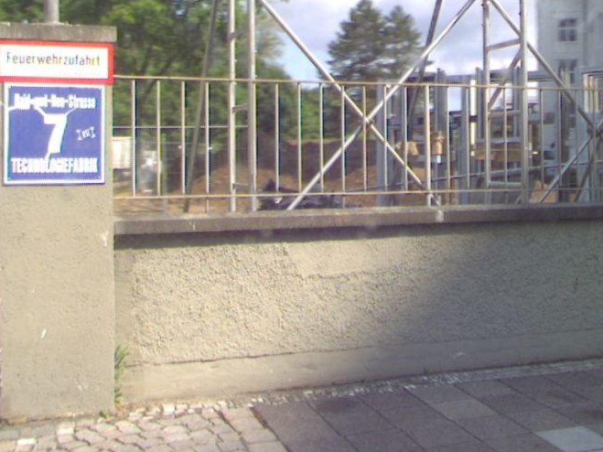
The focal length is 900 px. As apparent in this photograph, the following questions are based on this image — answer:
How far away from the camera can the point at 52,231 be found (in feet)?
16.0

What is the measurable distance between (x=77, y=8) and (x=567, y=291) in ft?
101

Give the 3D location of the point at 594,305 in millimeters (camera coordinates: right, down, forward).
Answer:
(1965, 504, 6014)

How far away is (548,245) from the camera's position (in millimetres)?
5891

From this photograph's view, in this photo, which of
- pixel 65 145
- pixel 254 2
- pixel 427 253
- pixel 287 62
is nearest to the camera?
pixel 65 145

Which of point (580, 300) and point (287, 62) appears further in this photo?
point (287, 62)

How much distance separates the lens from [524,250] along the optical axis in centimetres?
585

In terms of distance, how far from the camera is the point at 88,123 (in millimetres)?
4900

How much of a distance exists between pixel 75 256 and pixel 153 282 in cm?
47

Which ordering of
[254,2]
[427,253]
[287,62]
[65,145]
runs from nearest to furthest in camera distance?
[65,145]
[427,253]
[287,62]
[254,2]

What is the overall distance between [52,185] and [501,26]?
3.34 meters

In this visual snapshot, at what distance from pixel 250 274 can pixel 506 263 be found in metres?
1.70

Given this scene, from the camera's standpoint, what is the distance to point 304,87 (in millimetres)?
6452

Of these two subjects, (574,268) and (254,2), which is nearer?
(574,268)

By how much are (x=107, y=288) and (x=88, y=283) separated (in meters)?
0.12

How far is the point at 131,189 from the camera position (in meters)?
5.15

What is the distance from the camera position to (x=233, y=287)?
5.29 meters

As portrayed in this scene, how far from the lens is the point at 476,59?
6.65m

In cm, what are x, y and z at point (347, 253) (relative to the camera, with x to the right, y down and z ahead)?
(28, 16, 548)

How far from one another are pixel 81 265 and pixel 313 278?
1342 mm

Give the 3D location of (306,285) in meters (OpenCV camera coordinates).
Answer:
(0.04, 0.34, 5.40)

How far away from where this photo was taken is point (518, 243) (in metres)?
5.82

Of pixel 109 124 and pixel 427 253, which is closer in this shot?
pixel 109 124
